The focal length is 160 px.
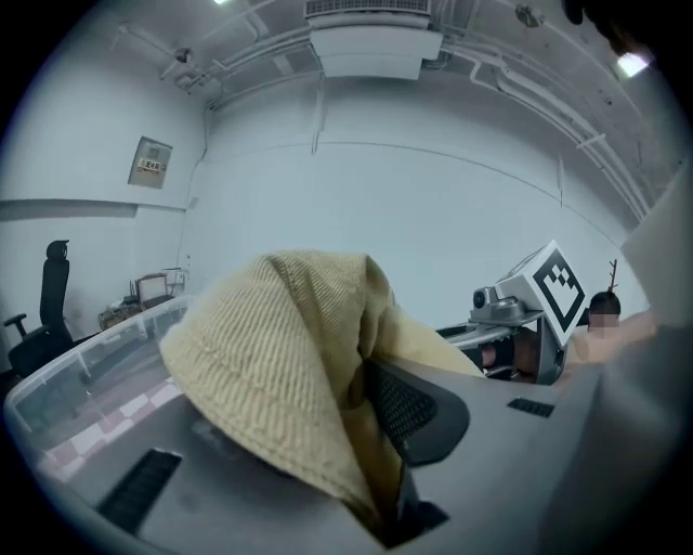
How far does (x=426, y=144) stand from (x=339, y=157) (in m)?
0.74

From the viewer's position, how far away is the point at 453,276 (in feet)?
3.88

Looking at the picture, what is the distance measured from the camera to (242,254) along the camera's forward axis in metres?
1.49

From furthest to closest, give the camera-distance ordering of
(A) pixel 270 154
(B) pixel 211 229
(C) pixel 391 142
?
1. (B) pixel 211 229
2. (A) pixel 270 154
3. (C) pixel 391 142

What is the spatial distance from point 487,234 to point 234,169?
2.56m

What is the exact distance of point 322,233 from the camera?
1.32m

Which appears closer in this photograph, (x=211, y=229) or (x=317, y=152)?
(x=317, y=152)

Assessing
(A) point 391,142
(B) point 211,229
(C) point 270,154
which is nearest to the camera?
(A) point 391,142

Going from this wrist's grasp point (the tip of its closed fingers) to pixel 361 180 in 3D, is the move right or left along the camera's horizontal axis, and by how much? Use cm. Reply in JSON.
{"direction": "right", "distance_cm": 9.1}

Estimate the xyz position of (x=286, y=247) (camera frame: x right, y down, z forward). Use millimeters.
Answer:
(-558, -263, 1396)

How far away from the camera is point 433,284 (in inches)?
48.04

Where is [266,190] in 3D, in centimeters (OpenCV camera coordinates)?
(-78.1, -83.0, 135.9)

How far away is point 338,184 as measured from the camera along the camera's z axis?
1.25m

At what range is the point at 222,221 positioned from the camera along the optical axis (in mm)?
1492

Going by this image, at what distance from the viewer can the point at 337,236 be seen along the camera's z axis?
4.276ft

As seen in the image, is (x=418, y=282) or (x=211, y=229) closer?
(x=418, y=282)

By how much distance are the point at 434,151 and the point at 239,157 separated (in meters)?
1.95

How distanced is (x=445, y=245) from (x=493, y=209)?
558 millimetres

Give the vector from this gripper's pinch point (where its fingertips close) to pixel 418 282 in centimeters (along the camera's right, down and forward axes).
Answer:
(54.4, -1.2, 113.0)

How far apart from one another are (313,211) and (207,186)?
1.55m

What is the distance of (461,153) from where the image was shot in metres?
1.03

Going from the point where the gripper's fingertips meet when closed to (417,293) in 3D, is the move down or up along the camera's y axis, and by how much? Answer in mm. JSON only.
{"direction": "down", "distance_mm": 76}

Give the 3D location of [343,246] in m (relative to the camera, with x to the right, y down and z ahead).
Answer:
(-0.041, -0.247, 1.304)

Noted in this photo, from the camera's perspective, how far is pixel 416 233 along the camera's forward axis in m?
1.20

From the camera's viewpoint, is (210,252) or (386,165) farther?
(210,252)

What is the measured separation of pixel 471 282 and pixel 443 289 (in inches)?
10.09

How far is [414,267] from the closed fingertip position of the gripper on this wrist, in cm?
123.6
